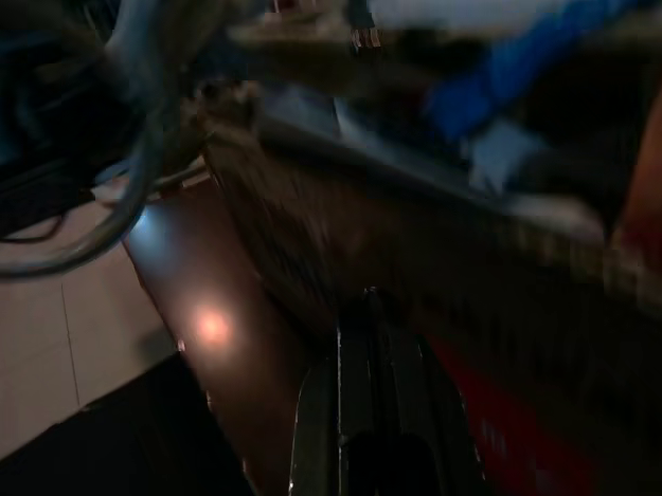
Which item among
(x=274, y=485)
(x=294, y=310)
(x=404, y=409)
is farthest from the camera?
(x=294, y=310)

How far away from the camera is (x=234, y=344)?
358mm

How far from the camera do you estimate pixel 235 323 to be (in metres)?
0.384

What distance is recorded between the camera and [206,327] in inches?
15.20

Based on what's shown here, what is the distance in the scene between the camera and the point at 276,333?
359mm

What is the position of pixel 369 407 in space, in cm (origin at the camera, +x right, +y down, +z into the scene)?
(0.6, 2.6, 7.0)

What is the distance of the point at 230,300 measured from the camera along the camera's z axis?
41.5 cm

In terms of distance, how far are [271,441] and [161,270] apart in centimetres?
29.2

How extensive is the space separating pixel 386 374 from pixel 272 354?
27.6 centimetres

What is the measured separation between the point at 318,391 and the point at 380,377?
0.039ft

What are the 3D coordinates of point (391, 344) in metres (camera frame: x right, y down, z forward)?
(0.011, 0.018, 0.080)

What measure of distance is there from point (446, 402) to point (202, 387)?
0.933 ft

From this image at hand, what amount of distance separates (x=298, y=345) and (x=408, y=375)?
276 millimetres

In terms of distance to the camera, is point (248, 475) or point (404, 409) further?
point (248, 475)

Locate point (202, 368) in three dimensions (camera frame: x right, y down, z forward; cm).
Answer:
(-10.1, 9.5, 33.9)

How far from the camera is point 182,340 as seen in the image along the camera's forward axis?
37.7cm

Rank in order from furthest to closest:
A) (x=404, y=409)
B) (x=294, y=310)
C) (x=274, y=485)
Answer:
(x=294, y=310) → (x=274, y=485) → (x=404, y=409)

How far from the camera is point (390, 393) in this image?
7.2cm

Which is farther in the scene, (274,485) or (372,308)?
(274,485)

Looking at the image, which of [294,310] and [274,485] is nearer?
[274,485]

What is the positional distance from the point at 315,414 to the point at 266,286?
34.6cm

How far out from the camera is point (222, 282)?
0.447 metres

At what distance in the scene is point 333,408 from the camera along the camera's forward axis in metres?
0.070
